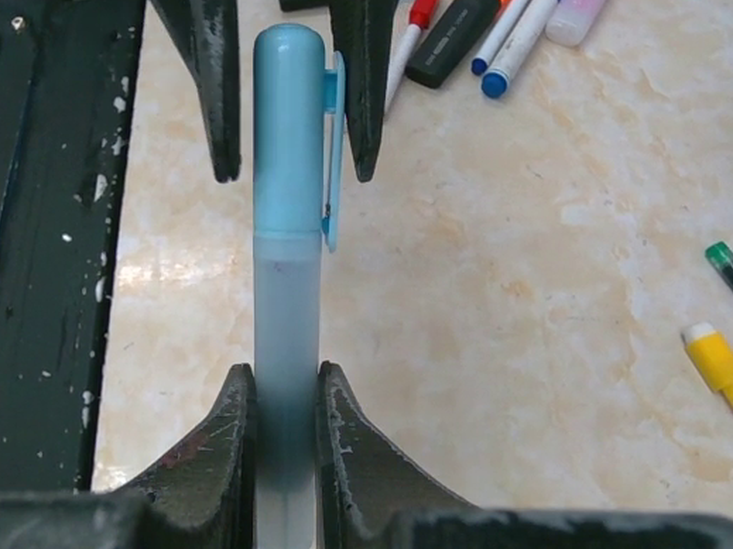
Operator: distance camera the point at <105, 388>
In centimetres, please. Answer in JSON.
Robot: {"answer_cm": 28.7}
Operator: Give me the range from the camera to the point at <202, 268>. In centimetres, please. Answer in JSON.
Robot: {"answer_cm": 31.8}
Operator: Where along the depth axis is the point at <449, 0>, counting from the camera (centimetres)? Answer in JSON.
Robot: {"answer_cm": 40.7}
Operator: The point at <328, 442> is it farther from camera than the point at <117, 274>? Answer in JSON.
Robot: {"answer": false}
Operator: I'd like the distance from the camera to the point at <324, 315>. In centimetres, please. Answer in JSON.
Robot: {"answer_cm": 30.7}
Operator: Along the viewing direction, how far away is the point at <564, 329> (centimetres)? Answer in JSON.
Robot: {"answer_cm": 30.6}
